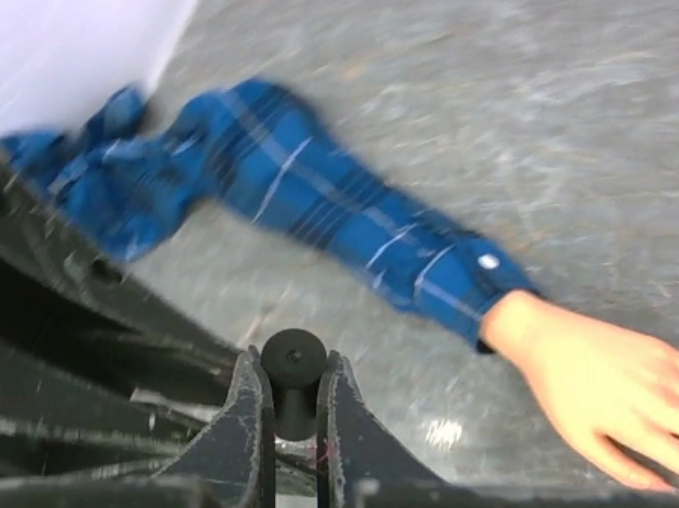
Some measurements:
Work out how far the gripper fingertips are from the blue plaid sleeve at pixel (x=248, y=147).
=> Approx. 16in.
